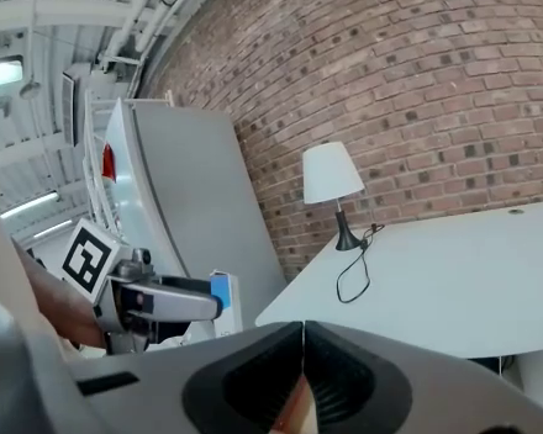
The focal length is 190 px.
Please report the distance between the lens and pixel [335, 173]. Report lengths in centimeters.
approx. 53.9 cm

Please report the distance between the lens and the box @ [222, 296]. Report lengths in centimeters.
approx. 18.4 cm

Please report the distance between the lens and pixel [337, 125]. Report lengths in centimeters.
approx. 72.2 cm

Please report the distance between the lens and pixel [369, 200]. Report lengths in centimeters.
approx. 72.4 cm

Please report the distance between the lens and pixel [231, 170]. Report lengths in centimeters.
approx. 92.8 cm

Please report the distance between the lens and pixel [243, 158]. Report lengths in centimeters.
approx. 109.4 cm

